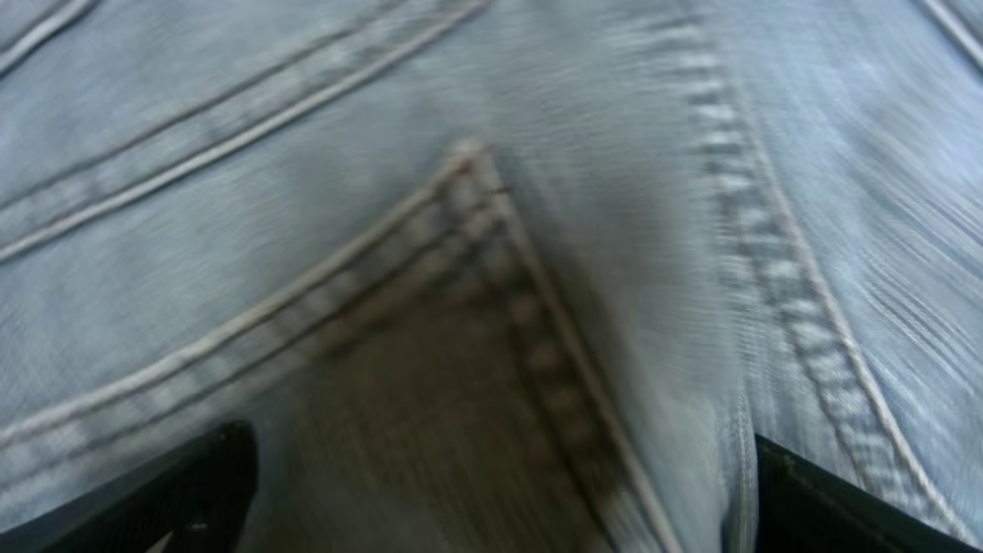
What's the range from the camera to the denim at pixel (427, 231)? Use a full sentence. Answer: The distance from the camera to the denim at pixel (427, 231) is 10.1 centimetres.
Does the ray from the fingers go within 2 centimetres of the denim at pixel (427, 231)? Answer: No.
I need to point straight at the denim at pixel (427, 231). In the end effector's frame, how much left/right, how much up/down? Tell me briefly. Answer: It's 1.2 centimetres to the left and 3.6 centimetres up.
